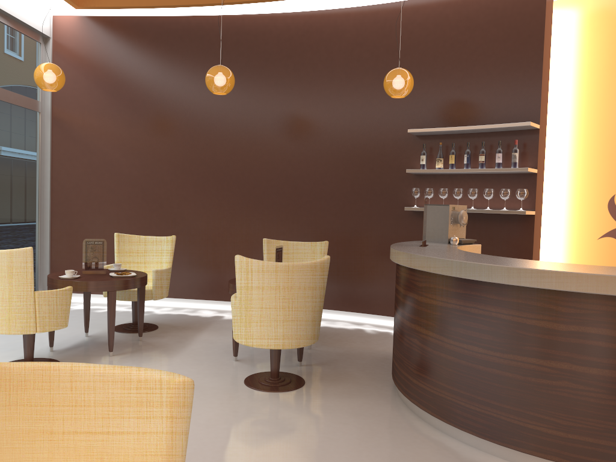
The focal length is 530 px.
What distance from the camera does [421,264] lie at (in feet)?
11.2

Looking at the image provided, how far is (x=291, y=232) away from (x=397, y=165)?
1.58 meters

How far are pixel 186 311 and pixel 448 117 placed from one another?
3950 mm

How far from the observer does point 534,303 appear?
2.85 metres

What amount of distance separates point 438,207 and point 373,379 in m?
1.58

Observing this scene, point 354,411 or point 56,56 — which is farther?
point 56,56

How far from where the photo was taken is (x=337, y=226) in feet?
21.6

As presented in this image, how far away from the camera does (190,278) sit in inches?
278

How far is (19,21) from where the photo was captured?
6.45m

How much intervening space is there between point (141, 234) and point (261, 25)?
3.14 meters

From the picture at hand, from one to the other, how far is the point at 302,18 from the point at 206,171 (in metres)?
2.28

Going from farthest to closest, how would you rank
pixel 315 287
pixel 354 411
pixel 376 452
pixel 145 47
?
pixel 145 47 → pixel 315 287 → pixel 354 411 → pixel 376 452

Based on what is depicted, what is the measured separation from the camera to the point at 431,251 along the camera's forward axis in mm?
3755

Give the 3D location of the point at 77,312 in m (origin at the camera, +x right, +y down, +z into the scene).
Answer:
(-2.81, 0.99, 6.50)

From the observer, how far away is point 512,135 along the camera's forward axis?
18.2ft

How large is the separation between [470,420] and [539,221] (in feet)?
9.97

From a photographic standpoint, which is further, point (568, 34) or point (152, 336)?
point (568, 34)

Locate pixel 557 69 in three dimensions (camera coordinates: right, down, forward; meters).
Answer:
(2.81, -1.82, 6.02)

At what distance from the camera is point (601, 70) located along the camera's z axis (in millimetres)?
5637

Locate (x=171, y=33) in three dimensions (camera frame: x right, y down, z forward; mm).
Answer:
(-1784, -2577, 6956)

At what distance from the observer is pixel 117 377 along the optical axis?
1.26 metres

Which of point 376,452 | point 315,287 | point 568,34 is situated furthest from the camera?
point 568,34
